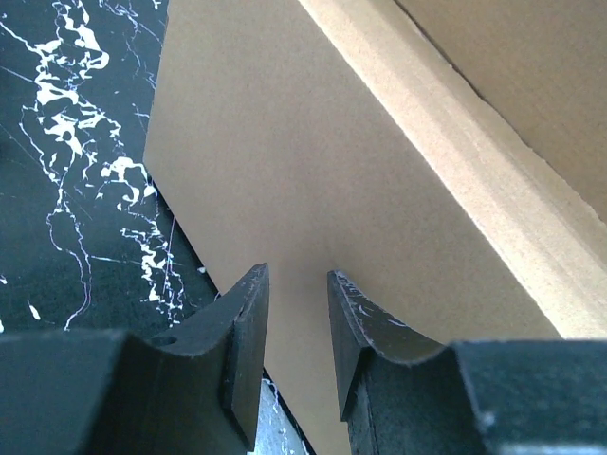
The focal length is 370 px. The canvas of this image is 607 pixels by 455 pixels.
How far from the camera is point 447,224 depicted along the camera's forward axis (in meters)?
0.109

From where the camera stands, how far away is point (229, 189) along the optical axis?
0.196 meters

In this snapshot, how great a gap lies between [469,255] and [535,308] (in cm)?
2.2

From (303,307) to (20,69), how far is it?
11.57 inches

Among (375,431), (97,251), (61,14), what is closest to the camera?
(375,431)

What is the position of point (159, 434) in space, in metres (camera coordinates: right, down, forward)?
(-0.019, 0.026, 0.047)

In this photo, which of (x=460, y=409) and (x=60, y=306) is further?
(x=60, y=306)

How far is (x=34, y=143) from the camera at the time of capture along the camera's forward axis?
26.5 cm

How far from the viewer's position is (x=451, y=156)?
113 millimetres

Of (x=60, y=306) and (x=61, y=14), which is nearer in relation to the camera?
(x=60, y=306)

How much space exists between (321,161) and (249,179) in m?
0.052

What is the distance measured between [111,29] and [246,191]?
263 millimetres

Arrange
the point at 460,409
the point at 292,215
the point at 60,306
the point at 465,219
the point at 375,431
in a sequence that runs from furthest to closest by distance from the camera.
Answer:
the point at 60,306, the point at 292,215, the point at 465,219, the point at 375,431, the point at 460,409

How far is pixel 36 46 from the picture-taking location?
0.299 meters

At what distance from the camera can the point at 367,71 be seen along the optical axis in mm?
116

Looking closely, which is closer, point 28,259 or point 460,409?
point 460,409

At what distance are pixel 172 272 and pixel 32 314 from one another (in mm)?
83

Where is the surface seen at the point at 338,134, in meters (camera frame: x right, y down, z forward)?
(0.011, -0.033, 0.128)

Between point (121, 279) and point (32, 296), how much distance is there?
0.164 ft

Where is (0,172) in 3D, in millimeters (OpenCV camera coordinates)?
(-207, -39, 249)

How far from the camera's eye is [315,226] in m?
0.155

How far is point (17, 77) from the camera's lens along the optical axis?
28.3 centimetres

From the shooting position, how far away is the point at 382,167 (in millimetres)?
119
